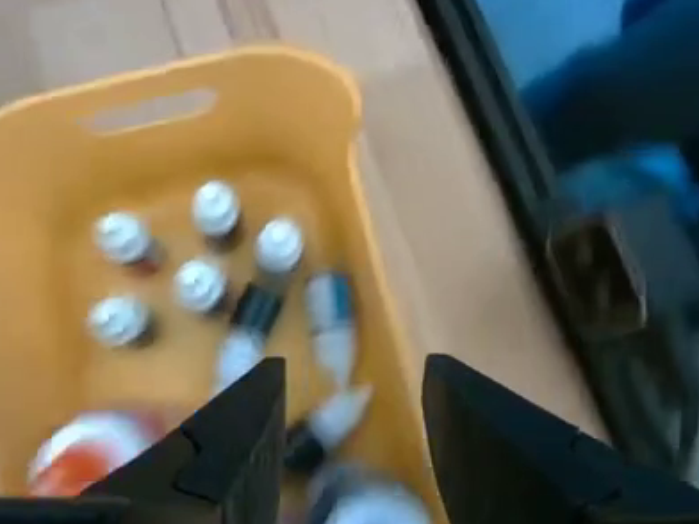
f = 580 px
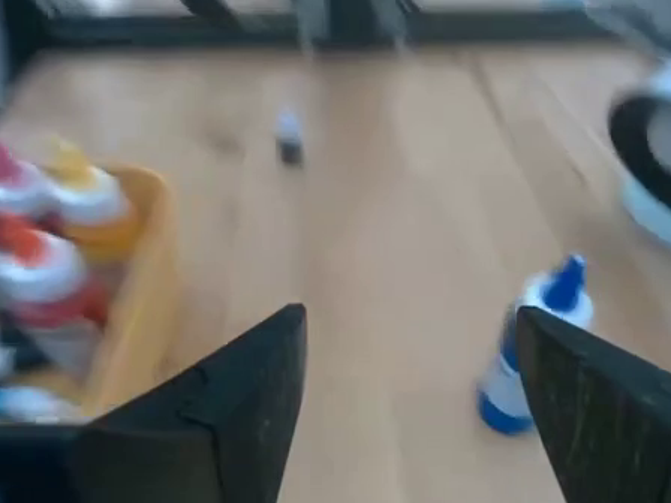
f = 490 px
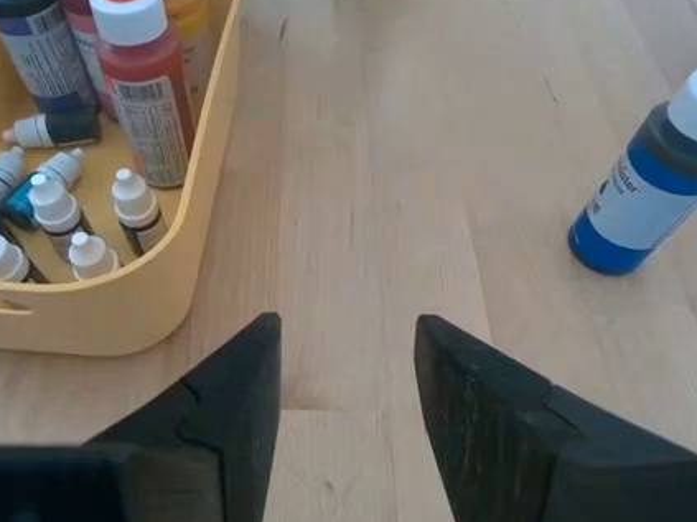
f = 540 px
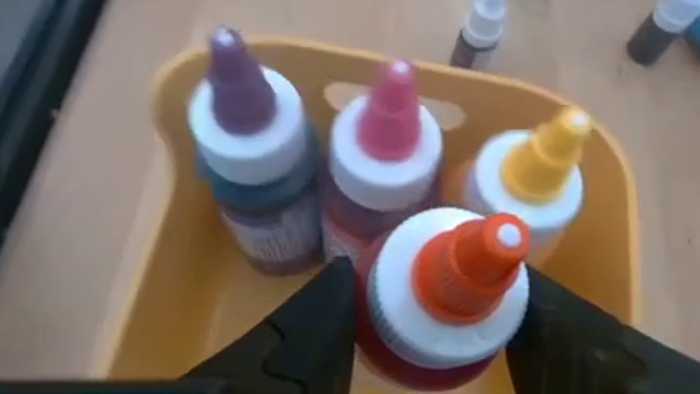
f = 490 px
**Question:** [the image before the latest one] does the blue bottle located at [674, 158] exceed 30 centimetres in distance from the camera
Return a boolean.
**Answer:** False

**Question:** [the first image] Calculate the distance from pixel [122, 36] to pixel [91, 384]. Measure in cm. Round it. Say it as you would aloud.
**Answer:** Seventeen centimetres

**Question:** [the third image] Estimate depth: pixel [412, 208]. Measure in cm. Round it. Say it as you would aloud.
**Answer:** Twenty-seven centimetres

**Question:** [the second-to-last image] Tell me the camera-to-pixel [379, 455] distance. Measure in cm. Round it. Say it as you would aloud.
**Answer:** Twenty centimetres

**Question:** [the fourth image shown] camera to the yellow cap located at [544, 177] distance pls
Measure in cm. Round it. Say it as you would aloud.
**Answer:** Ten centimetres

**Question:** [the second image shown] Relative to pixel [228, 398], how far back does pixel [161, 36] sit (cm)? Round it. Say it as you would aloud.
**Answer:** Fifty centimetres

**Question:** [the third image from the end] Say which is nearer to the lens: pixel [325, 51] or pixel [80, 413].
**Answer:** Pixel [80, 413]

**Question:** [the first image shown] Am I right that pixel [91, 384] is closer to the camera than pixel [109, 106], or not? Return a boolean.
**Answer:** False

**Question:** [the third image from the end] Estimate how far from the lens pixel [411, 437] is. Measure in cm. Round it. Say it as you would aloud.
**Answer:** Twenty-five centimetres

